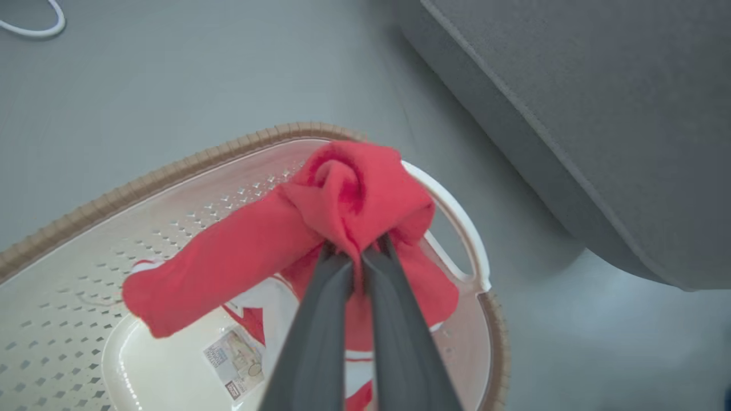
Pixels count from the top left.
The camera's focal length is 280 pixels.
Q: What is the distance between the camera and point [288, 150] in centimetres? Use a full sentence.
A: The camera is separated from point [288, 150] by 20.6 cm.
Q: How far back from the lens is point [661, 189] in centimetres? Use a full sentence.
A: Along the camera's viewing axis, point [661, 189] is 23.2 cm out.
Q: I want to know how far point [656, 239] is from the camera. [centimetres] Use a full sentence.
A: In camera coordinates, point [656, 239] has a depth of 25.2 cm.
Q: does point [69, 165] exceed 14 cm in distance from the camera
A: yep
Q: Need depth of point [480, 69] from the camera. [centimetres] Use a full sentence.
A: Point [480, 69] appears at a camera distance of 31.4 cm.
